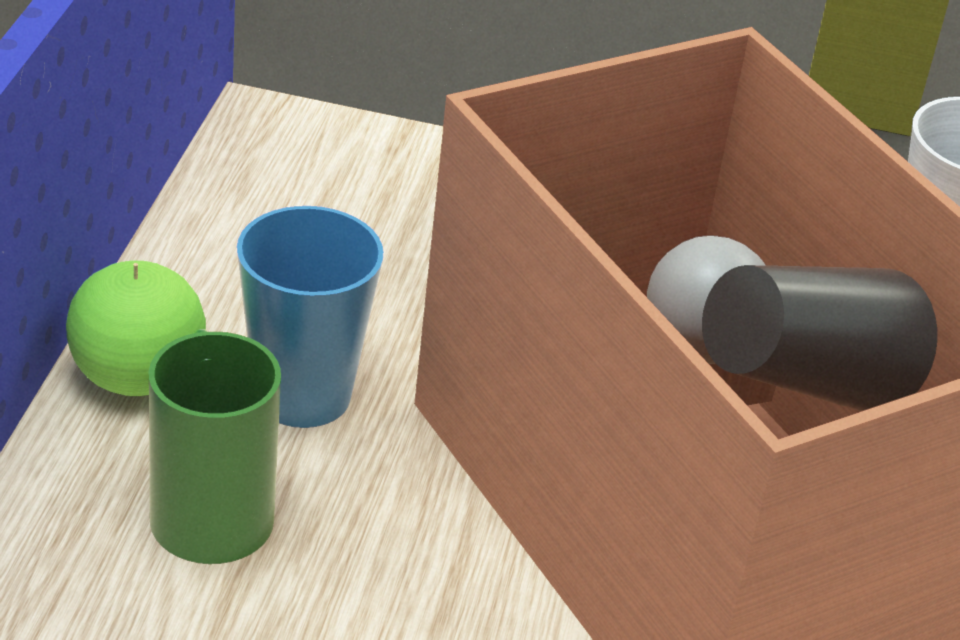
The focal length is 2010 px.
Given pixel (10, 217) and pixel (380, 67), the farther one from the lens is pixel (380, 67).
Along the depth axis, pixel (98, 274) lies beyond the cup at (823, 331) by 19.6 centimetres.
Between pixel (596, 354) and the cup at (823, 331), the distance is 11.1 centimetres.
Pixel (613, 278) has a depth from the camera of 96.1 centimetres.
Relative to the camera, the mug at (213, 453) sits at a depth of 103.9 centimetres.
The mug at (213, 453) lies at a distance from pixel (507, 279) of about 17.8 centimetres.
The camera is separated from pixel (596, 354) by 99.4 centimetres.
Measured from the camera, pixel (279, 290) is 110.4 centimetres away.
